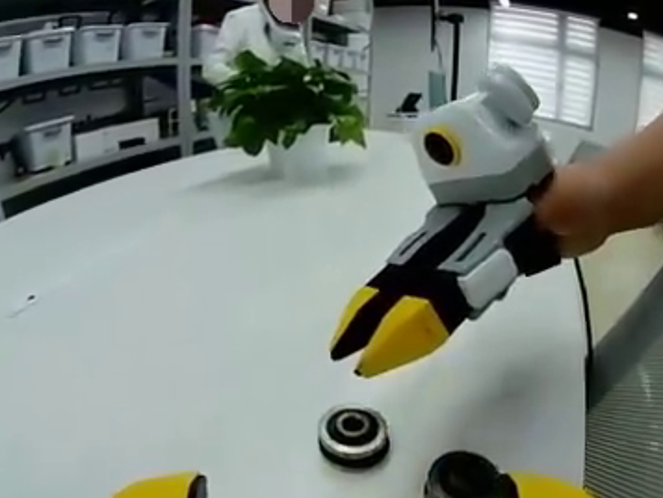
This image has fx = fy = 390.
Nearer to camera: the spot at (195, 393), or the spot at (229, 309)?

the spot at (195, 393)

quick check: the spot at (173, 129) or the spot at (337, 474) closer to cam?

the spot at (337, 474)

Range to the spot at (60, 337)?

32.5 cm

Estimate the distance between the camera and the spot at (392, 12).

496.3 cm

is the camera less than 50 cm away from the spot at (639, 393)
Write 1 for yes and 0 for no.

1

